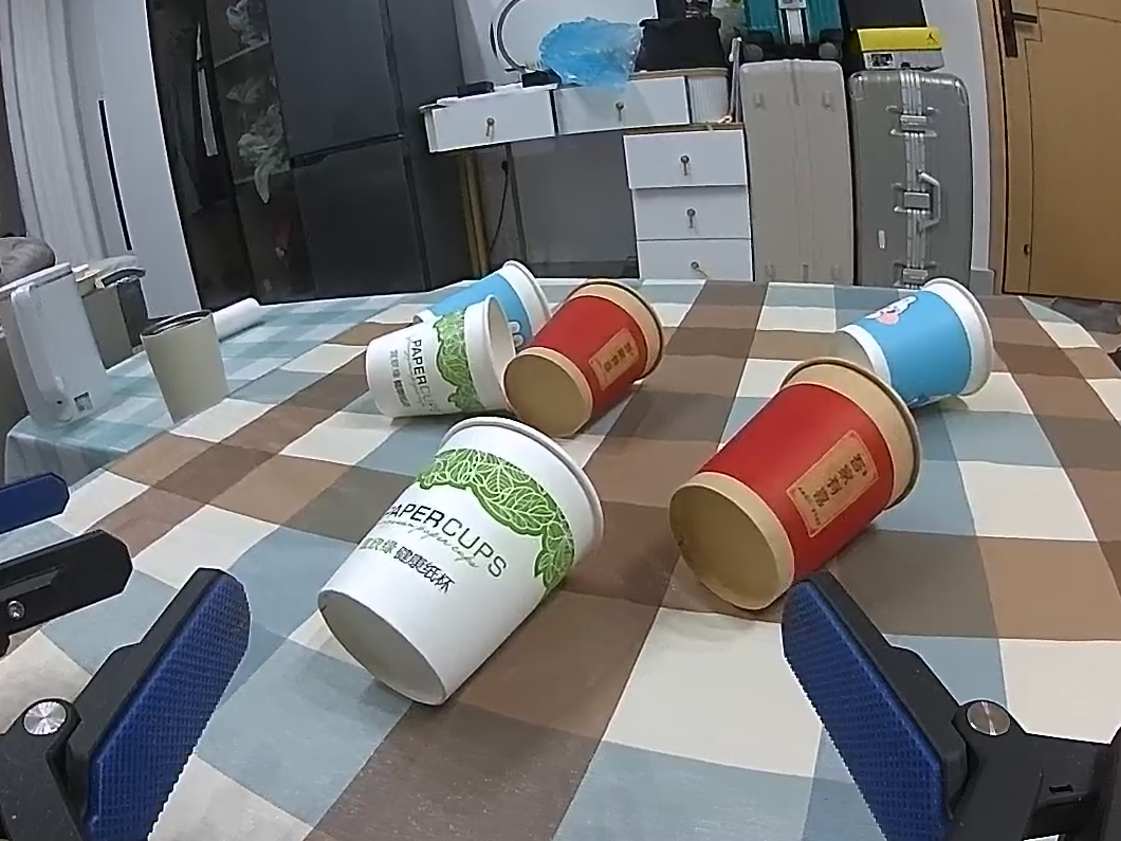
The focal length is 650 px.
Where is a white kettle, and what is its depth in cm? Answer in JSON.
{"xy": [41, 311], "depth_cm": 74.4}
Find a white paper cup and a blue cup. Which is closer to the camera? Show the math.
White paper cup: at (499, 516), depth: about 19.5 cm
Blue cup: at (922, 344), depth: about 28.9 cm
Comparison: 19.5 < 28.9
Closer to the camera: white paper cup
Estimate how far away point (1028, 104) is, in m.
1.560
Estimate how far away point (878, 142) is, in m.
1.448
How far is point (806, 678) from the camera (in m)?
0.093
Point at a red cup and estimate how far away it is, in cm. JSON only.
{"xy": [829, 454], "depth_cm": 20.2}
